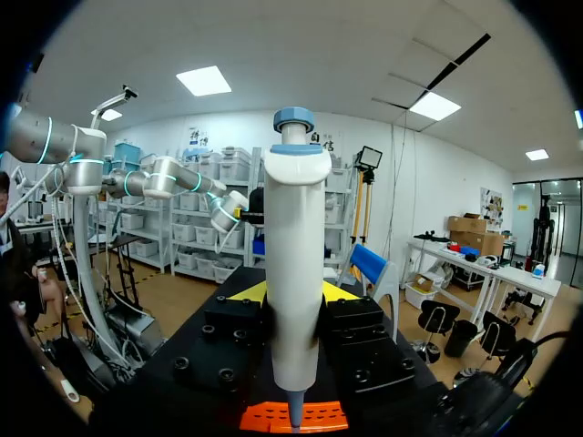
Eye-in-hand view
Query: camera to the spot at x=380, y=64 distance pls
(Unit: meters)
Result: 1.362 m, roughly.
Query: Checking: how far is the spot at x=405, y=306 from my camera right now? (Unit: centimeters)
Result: It's 194.2 cm away.
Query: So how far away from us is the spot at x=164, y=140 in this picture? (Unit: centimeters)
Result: About 274.8 cm.
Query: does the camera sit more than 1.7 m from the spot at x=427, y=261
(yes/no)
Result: yes
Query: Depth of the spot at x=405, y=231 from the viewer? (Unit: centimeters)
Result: I'd say 273.3 cm.
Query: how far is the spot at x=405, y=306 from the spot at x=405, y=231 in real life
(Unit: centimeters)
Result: Straight line: 124.6 cm.
